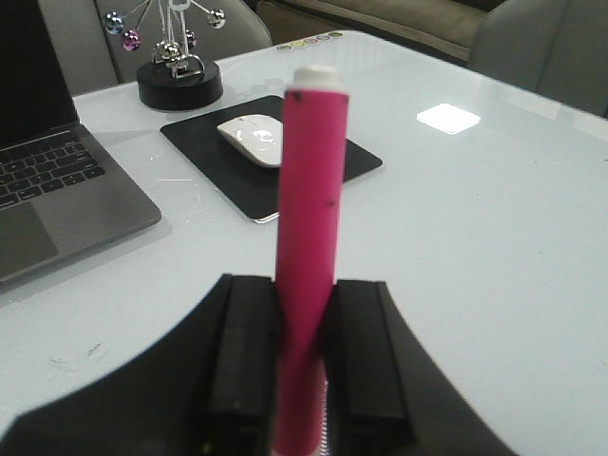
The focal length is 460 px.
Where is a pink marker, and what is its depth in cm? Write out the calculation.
Location: (315, 106)
Opposite edges: (277, 259), (334, 262)
Size in the image = √((334 − 277)² + (262 − 259)²) = 57 px
Real size ≈ 1.3 cm
Depth = focal length × real size / size in the image = 460 × 1.3 / 57 = 10.5 cm
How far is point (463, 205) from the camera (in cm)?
43.2
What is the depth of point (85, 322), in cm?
32.1
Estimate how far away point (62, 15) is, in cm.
70.7
